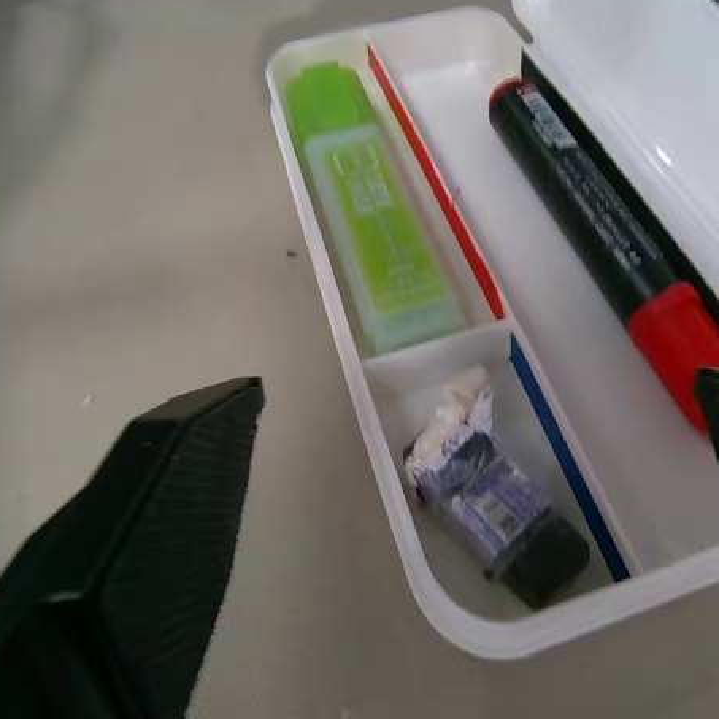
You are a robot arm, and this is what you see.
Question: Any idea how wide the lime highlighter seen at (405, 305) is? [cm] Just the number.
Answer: 2

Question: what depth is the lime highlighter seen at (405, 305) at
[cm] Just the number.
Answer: 15

